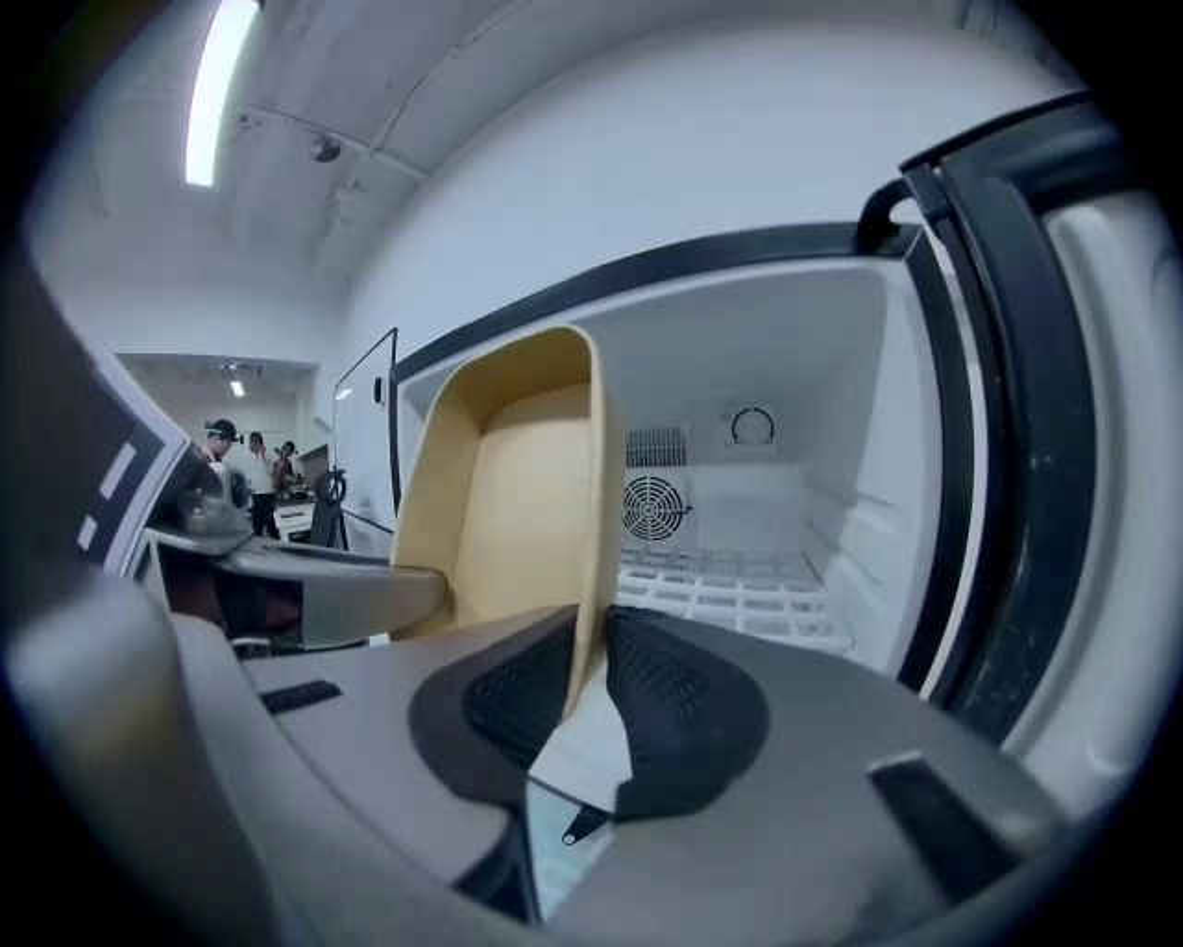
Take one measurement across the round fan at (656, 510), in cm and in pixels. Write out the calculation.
Actual size ≈ 8.1 cm
Edges: (656, 476), (656, 541)
Apparent size = 541 − 476 = 65 px
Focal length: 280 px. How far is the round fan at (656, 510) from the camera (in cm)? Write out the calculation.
Depth = focal length × actual size ÷ apparent size = 280 × 8.1 ÷ 65 = 34.9 cm
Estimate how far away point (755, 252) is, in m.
0.097
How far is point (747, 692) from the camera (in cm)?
4.7
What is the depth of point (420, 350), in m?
0.215
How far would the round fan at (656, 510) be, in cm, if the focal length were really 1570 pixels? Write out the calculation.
Depth = focal length × actual size ÷ apparent size = 1570 × 8.1 ÷ 65 = 195.6 cm
